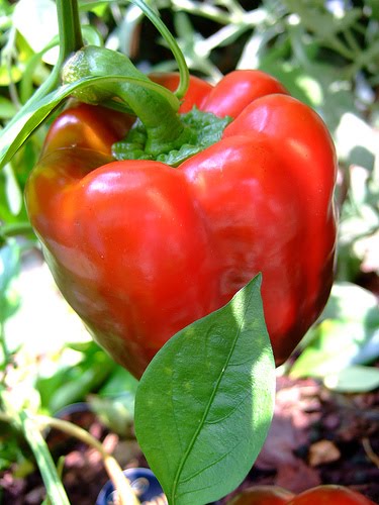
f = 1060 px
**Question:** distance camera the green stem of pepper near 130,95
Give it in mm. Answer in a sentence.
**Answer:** Along the camera's viewing axis, the green stem of pepper near 130,95 is 300 millimetres out.

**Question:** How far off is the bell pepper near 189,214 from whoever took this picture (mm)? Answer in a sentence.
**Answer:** From the lens, the bell pepper near 189,214 is about 284 millimetres away.

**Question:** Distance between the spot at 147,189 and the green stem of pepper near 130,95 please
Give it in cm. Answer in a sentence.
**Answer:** A string stretched from the spot at 147,189 to the green stem of pepper near 130,95 would measure 3.6 centimetres.

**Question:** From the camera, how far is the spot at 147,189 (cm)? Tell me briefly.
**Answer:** The spot at 147,189 sits 27.9 centimetres from the camera.

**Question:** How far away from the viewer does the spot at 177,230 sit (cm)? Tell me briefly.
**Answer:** The spot at 177,230 is at a depth of 28.1 centimetres.

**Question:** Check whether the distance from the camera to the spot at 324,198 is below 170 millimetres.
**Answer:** no

